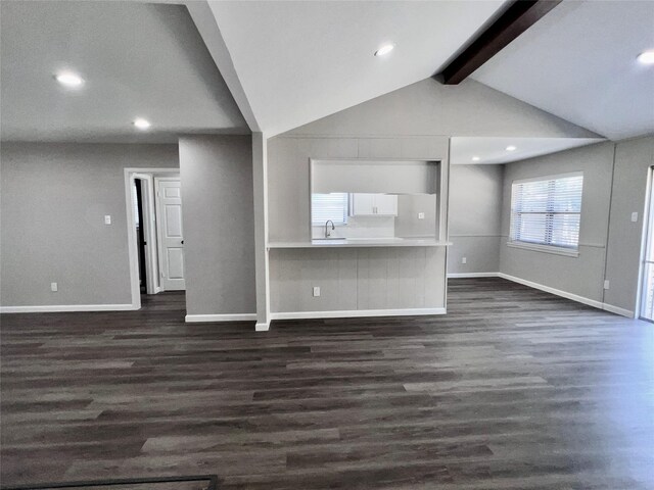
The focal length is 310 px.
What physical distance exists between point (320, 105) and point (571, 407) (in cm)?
345

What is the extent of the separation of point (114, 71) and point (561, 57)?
13.2 feet

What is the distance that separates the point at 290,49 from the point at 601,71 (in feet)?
10.5

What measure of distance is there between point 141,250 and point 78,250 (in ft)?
3.77

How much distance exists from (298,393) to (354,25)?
2.64 meters

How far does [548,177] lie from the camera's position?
17.6 feet

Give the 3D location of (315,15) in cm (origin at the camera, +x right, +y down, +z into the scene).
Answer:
(-7, -129, 174)

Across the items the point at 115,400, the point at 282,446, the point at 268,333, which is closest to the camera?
the point at 282,446

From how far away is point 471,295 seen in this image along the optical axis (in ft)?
17.1

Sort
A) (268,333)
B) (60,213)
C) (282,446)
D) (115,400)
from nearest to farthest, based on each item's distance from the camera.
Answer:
(282,446)
(115,400)
(268,333)
(60,213)

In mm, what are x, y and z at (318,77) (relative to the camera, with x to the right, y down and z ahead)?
(-72, -1388, 2545)

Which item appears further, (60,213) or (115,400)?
(60,213)

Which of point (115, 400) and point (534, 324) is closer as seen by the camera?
point (115, 400)

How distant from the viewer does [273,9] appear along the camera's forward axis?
60.9 inches

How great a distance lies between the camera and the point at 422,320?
404cm

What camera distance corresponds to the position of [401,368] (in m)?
2.80

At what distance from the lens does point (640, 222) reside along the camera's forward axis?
13.0ft

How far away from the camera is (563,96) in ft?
11.8

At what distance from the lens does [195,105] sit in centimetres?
291

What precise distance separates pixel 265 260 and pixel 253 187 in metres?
0.88

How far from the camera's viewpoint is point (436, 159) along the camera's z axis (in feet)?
13.3

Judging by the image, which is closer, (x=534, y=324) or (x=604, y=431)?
(x=604, y=431)

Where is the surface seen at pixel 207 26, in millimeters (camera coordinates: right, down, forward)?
(-574, -1057, 1487)
